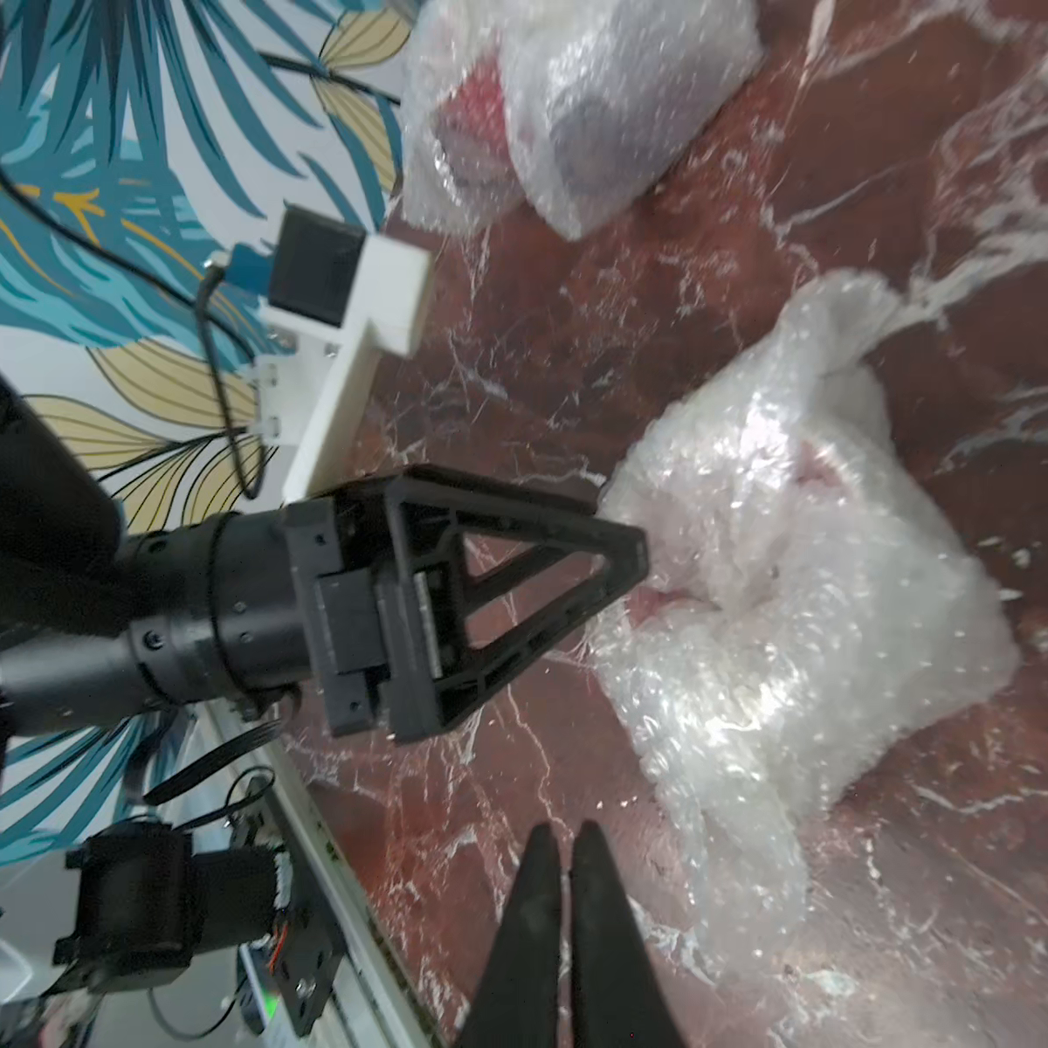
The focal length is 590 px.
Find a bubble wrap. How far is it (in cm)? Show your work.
Pixel: (810, 627)
Opposite edges: (605, 689), (975, 559)
Size in pixels = √((975 − 605)² + (689 − 559)²) = 392 px
True size ≈ 10.8 cm
Depth = focal length × true size / size in pixels = 590 × 10.8 / 392 = 16.3 cm
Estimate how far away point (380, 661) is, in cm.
16.3
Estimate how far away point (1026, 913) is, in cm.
17.9
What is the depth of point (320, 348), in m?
0.194
